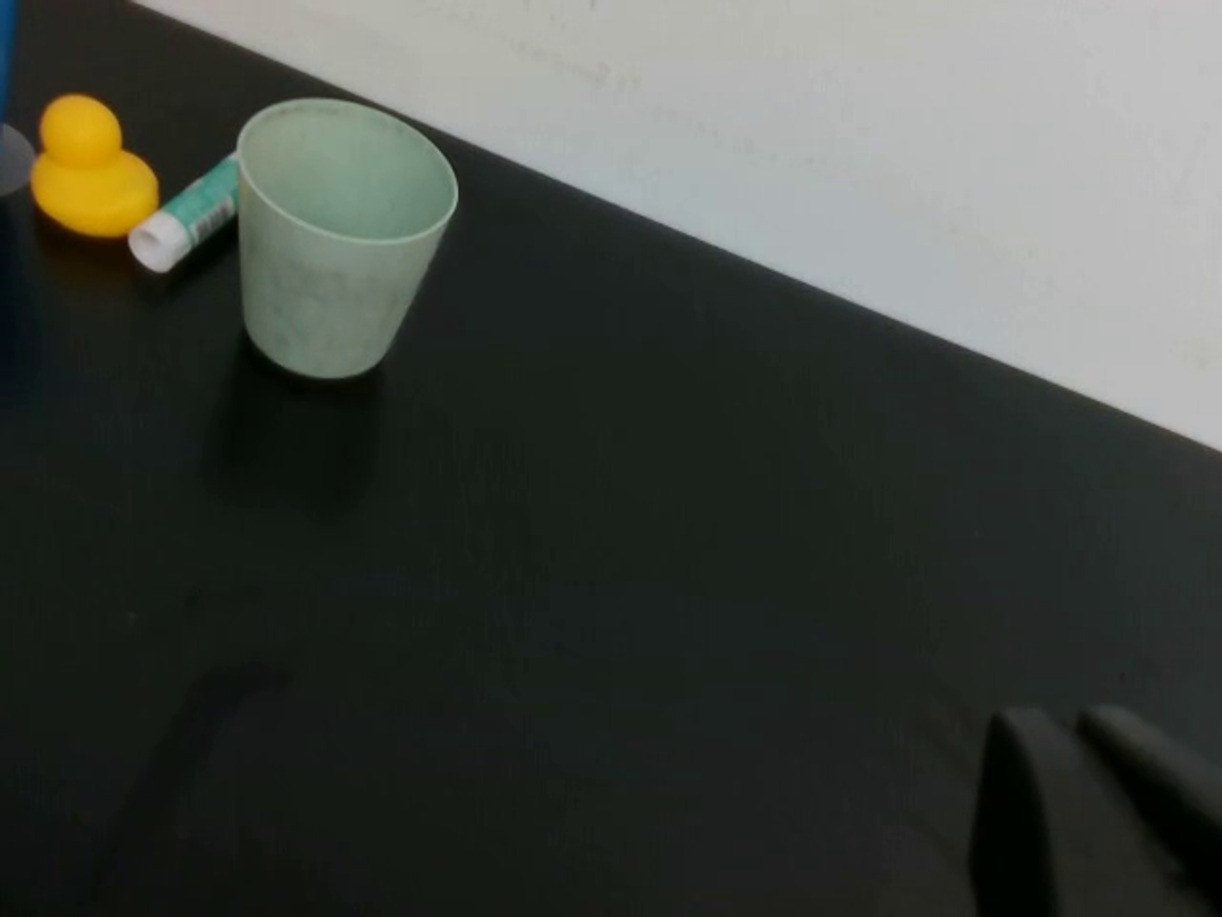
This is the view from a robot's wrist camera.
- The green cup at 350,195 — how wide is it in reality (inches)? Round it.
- Approximately 3 in
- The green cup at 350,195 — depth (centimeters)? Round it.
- Approximately 48 cm
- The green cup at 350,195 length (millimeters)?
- Approximately 108 mm
